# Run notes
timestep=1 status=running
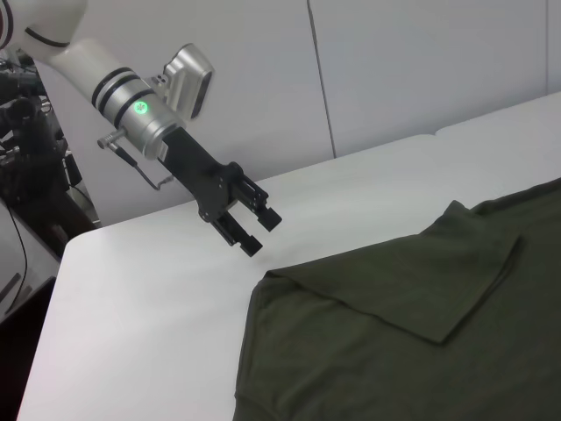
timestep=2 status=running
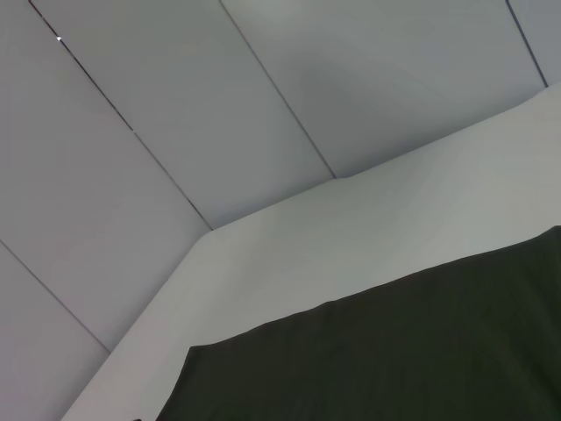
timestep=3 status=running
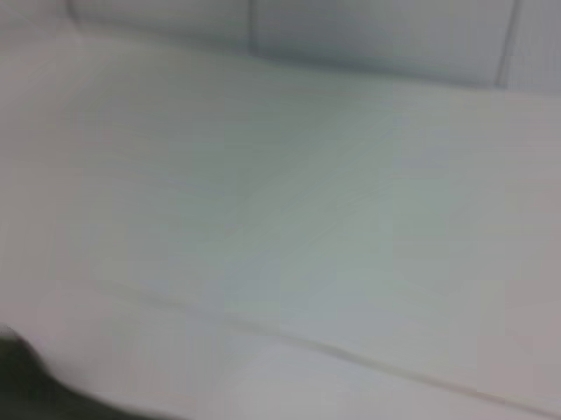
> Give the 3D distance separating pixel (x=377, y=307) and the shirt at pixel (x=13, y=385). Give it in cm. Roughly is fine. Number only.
24
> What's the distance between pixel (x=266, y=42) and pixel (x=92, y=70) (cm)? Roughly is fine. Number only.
28
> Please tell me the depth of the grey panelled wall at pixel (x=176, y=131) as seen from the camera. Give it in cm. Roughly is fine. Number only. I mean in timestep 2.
112
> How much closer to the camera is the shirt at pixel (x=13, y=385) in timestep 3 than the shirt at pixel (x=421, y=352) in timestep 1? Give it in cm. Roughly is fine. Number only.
13
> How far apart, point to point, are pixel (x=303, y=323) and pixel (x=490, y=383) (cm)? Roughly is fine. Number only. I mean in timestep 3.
12
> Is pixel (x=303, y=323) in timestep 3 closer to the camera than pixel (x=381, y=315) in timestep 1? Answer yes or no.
yes
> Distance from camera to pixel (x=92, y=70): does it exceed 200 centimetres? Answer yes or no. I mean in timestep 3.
no
